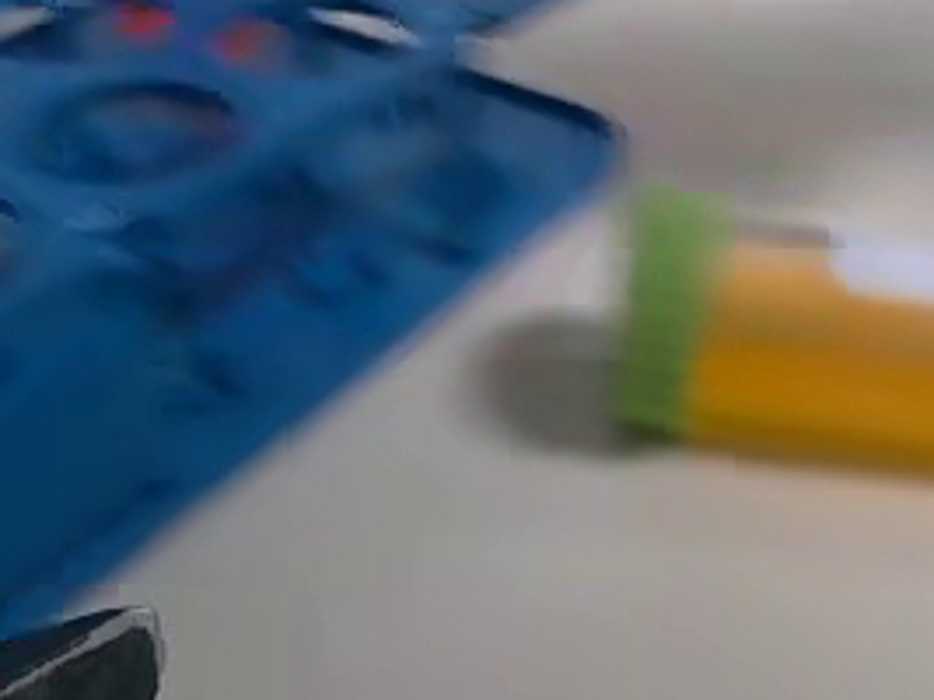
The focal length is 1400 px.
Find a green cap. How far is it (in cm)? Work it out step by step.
Location: (676, 232)
Opposite edges: (631, 424), (688, 193)
Apparent span = sqrt((688 - 631)**2 + (424 - 193)**2) = 238 px
Physical span ~ 3.3 cm
Distance from the camera = focal length * physical span / apparent span = 1400 * 3.3 / 238 = 19.4 cm
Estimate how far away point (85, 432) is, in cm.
17.2
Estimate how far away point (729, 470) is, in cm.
20.1
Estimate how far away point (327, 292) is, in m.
0.226
